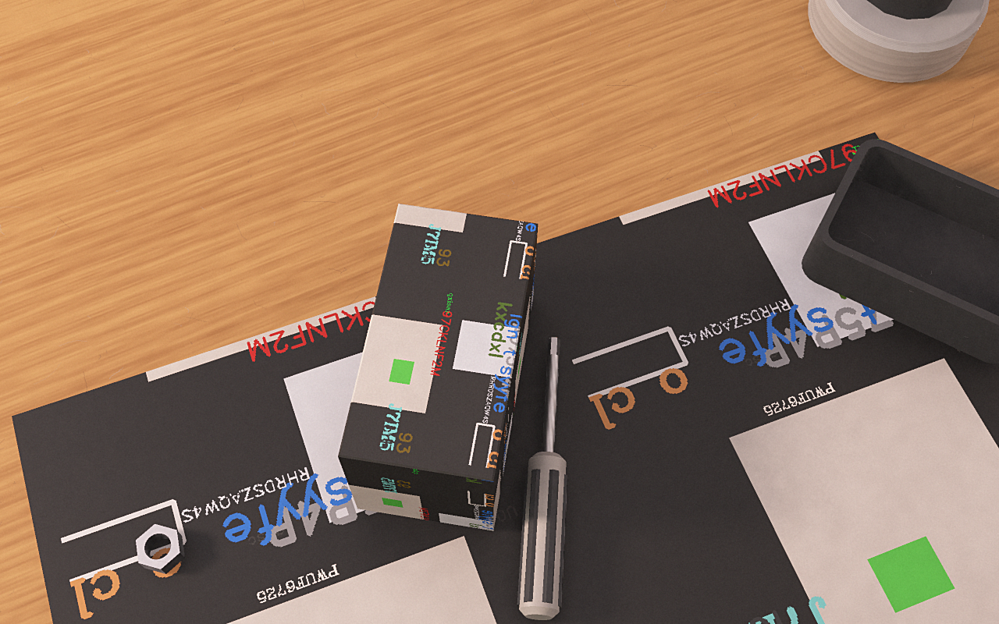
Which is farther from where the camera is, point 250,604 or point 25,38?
point 25,38

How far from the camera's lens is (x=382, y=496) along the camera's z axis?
1.699 feet

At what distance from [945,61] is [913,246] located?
121mm

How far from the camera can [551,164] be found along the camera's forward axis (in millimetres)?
635

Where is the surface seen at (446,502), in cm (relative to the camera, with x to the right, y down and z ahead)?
(-2.4, 8.7, 51.0)

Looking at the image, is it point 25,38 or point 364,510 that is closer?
point 364,510

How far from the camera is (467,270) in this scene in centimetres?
51.4

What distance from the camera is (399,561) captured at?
0.534 metres

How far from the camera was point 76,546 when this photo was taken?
0.536 metres

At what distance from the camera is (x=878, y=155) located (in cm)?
60.3

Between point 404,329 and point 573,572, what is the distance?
0.467 feet

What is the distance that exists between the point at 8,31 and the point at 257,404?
29.7cm

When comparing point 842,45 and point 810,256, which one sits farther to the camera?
point 842,45

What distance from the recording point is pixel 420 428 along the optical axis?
1.575ft

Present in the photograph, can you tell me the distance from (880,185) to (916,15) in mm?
102

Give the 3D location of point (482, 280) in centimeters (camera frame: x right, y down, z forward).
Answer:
(-0.8, -1.4, 51.2)

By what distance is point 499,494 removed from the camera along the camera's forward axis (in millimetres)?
540

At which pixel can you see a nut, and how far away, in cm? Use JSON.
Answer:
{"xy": [151, 540], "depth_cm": 53.2}
